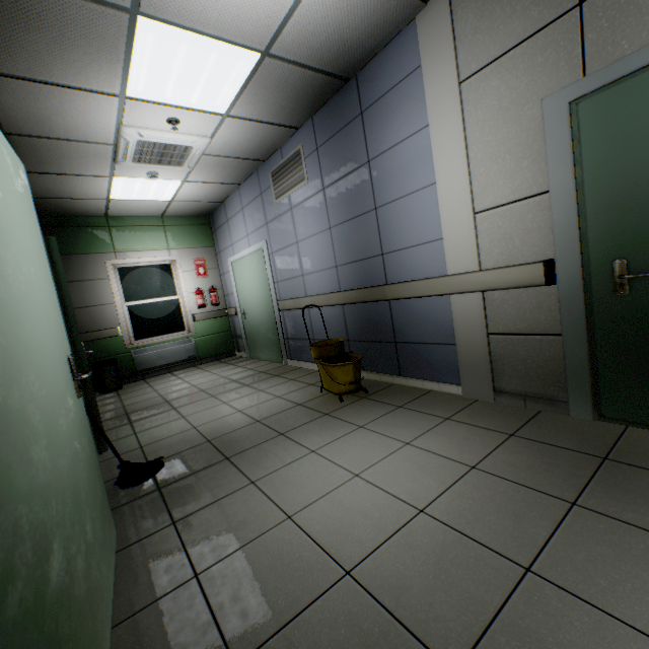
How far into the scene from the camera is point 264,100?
3484 mm

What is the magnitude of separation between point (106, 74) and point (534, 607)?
14.3 ft

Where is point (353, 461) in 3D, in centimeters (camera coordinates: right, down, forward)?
(20, 95, 223)

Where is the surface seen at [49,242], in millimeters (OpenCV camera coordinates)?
(-2416, -716, 2848)

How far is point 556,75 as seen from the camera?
6.78 ft

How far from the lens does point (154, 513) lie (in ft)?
6.63

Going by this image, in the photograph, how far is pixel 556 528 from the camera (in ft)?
4.67

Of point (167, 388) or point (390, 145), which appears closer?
point (390, 145)

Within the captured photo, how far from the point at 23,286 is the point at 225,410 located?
9.46 ft

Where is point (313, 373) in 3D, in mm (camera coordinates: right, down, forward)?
(-158, 729, 4812)

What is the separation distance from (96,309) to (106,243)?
130 centimetres

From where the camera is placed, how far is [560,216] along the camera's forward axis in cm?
217

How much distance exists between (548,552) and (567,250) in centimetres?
181

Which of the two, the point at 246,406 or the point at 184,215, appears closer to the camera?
the point at 246,406

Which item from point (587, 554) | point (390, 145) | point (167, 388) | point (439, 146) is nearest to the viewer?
point (587, 554)

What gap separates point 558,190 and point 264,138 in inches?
140

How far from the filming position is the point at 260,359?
670cm

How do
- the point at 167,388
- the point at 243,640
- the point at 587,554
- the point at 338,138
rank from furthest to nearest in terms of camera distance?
the point at 167,388 > the point at 338,138 > the point at 587,554 > the point at 243,640

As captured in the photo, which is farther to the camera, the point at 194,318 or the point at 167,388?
the point at 194,318

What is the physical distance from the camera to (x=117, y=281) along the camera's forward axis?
21.2 feet

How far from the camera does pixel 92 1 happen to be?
2135mm

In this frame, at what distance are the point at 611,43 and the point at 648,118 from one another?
0.49 meters

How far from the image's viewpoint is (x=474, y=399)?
2.94 m
